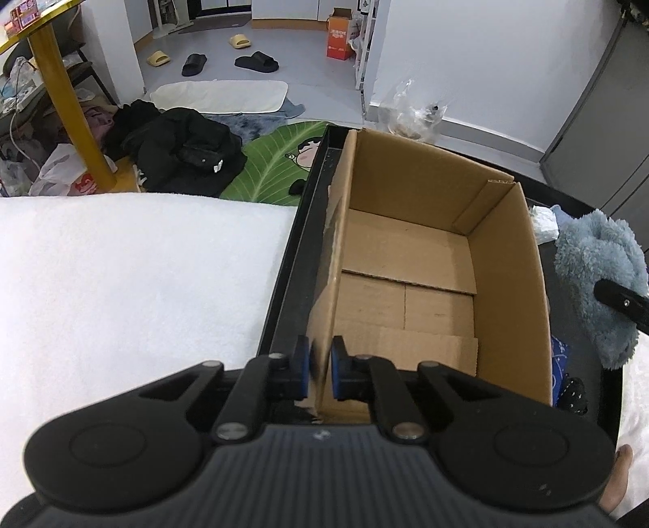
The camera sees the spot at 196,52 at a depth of 143 centimeters.
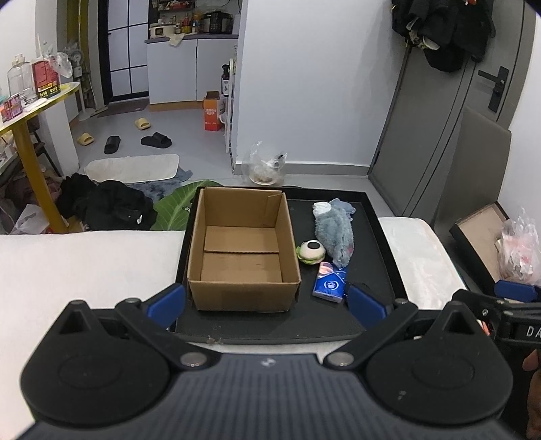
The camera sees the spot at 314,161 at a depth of 153 centimeters.
